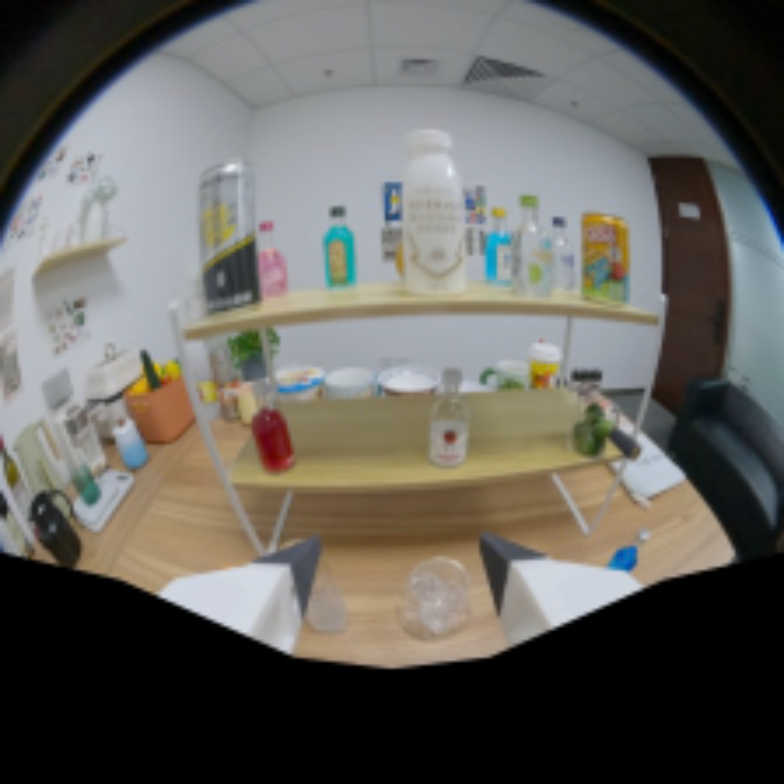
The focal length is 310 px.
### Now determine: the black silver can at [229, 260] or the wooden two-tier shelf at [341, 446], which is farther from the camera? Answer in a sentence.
The wooden two-tier shelf is the more distant one.

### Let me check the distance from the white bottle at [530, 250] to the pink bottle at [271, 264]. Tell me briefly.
About 11.0in apart.

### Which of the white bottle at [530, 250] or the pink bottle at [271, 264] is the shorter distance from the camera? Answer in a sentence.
Pretty sure it's the white bottle.

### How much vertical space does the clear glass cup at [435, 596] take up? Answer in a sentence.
It stands 2.9in high.

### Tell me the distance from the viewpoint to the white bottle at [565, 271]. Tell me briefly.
Close to 12.3in.

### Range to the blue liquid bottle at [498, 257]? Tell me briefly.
Roughly 12.3in from the viewpoint.

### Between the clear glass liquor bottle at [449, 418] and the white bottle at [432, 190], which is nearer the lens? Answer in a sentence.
The nearer one is the white bottle.

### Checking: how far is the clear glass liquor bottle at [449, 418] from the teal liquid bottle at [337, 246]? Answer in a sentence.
That's roughly 8.8in.

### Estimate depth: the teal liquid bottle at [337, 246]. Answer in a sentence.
The camera is 12.3in from the teal liquid bottle at [337, 246].

